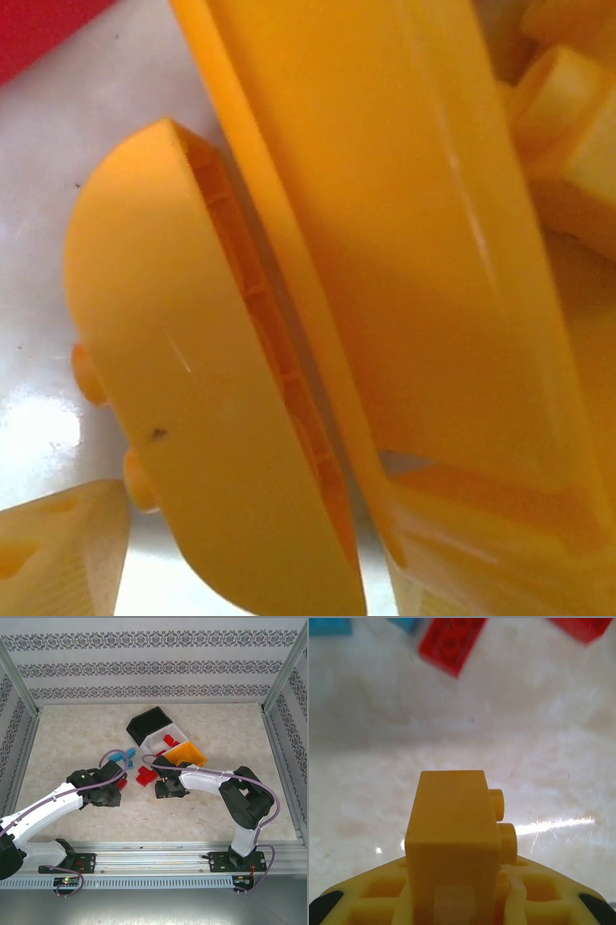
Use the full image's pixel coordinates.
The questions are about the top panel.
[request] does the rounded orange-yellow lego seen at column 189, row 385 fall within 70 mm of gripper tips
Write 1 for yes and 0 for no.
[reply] 1
